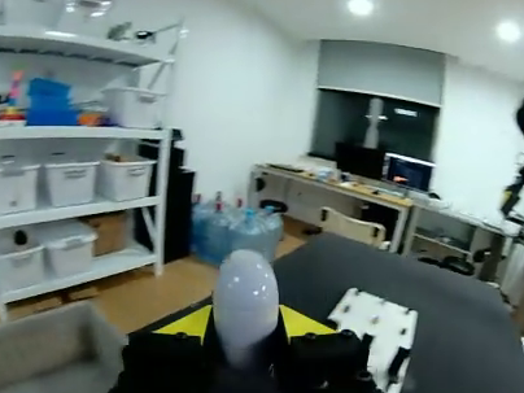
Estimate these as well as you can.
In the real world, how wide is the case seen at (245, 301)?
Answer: The case seen at (245, 301) is roughly 2.4 centimeters across.
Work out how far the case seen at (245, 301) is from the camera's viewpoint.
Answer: The estimated depth of the case seen at (245, 301) from the camera is 9.3 centimeters.
